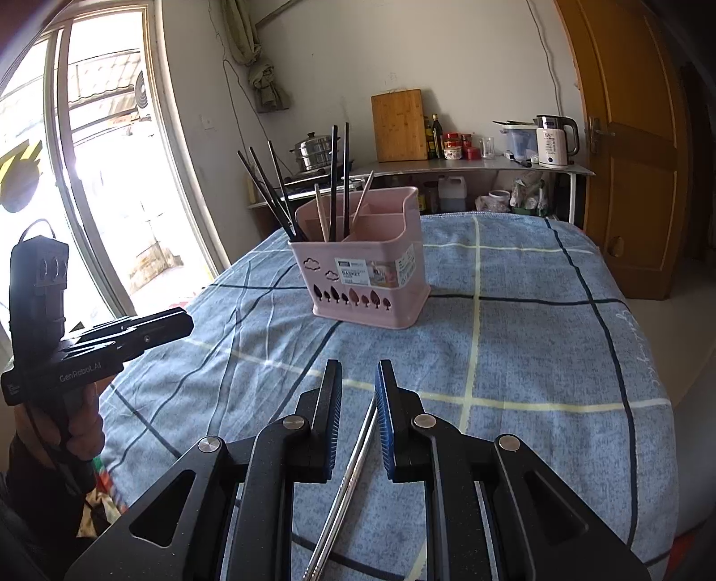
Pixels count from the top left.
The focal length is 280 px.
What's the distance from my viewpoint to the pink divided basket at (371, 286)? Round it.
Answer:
0.3 m
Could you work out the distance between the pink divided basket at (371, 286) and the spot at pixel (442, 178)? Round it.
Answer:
1.4 m
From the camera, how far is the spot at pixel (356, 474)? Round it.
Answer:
0.2 m
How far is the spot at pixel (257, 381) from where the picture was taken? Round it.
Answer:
0.3 m
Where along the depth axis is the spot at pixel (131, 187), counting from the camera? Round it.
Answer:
2.3 m
